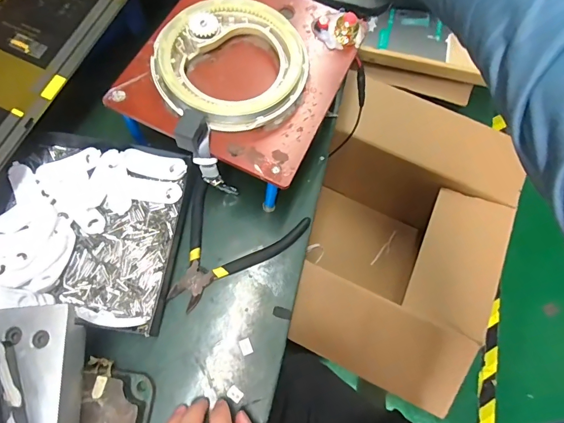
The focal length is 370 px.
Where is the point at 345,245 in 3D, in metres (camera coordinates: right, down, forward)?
(0.200, 0.106, 1.193)

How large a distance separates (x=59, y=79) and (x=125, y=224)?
5.89 inches

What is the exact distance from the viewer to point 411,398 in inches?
31.36

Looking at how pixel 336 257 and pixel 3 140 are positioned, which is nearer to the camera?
pixel 3 140

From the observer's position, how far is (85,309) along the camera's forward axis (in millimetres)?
331

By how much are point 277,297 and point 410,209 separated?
885 mm

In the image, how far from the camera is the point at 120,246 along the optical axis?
357 mm

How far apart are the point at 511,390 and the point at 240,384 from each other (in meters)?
1.16

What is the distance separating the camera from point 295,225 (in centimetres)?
38.6

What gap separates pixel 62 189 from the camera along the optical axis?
14.09 inches

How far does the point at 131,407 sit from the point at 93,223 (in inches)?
6.66

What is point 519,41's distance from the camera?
268mm

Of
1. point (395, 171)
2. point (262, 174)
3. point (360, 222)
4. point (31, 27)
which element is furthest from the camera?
point (360, 222)

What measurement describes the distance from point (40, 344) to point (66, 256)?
11.0 cm

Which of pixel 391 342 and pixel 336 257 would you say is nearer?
pixel 391 342

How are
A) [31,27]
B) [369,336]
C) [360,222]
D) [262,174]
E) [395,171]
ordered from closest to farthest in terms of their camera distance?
[262,174] < [31,27] < [369,336] < [395,171] < [360,222]

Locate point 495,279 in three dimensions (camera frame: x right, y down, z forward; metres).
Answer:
(0.469, 0.148, 0.837)

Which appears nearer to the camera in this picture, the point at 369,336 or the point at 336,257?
the point at 369,336

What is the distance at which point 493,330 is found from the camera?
1140 millimetres

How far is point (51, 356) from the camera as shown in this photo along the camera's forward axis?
249 mm

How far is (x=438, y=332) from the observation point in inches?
31.88

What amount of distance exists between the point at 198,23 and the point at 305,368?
47.8 centimetres

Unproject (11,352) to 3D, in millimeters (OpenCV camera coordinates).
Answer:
(-182, 95, 244)
